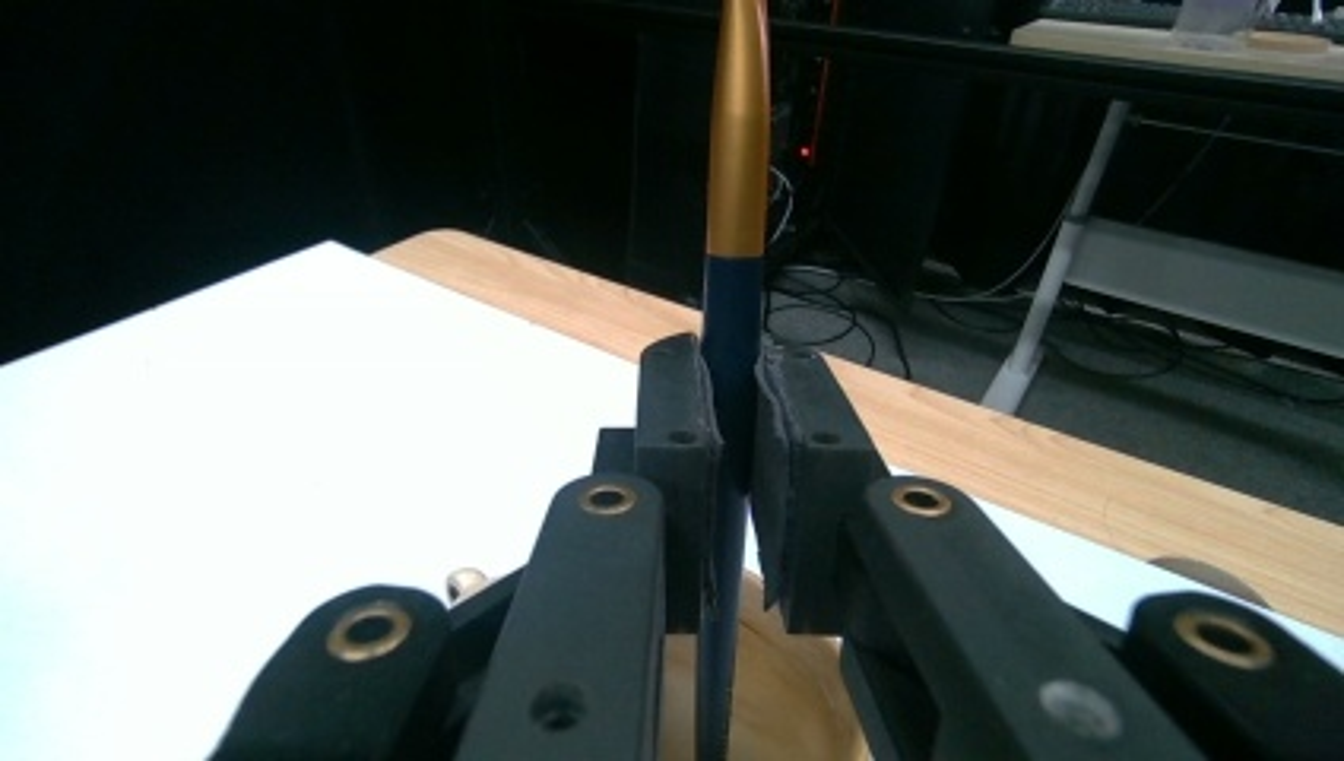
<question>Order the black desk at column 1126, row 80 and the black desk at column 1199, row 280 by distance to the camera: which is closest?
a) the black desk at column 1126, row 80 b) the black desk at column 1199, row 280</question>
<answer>a</answer>
